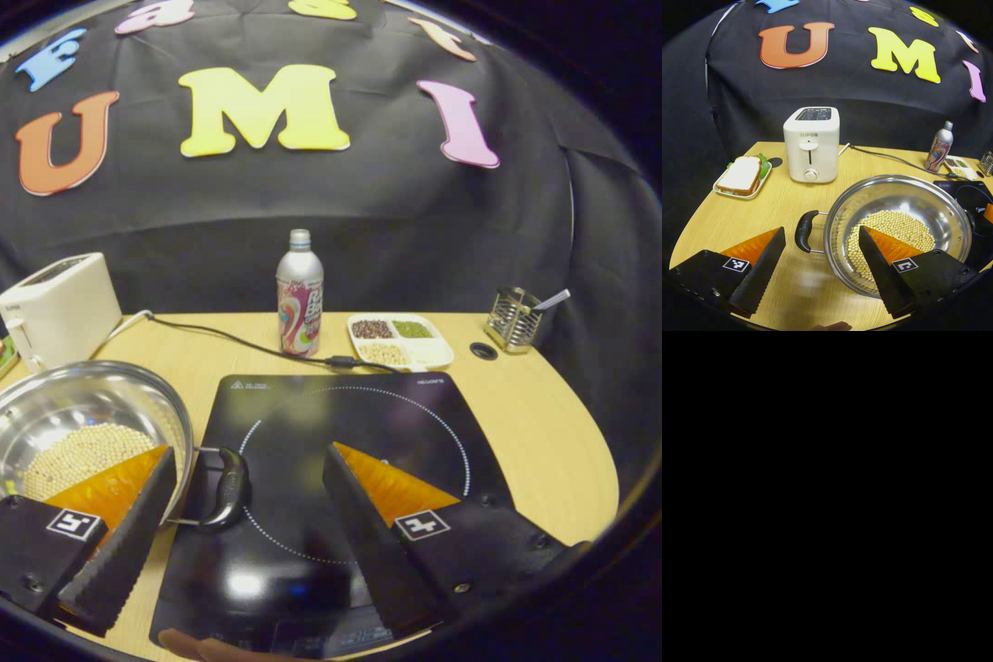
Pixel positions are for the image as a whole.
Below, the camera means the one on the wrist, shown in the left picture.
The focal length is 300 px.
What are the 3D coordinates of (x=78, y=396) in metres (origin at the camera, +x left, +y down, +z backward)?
(0.295, 0.091, -0.248)

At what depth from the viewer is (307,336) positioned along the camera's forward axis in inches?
16.64

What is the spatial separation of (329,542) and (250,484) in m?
0.086

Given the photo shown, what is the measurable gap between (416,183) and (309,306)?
44.0cm

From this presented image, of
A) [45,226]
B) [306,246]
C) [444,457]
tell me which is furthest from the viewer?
[45,226]

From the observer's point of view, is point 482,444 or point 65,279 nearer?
point 482,444

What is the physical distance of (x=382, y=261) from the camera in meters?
0.658

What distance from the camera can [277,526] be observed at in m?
0.171

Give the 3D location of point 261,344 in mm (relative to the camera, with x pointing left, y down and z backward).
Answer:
(110, 24, -459)

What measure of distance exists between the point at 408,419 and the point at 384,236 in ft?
1.587

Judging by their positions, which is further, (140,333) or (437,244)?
(437,244)

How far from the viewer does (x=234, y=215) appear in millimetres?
559

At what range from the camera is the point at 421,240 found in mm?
639

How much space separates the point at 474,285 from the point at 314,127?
57.1 centimetres

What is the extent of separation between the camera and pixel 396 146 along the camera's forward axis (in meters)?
0.515

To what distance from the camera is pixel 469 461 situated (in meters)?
0.231

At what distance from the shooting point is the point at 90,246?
496 mm

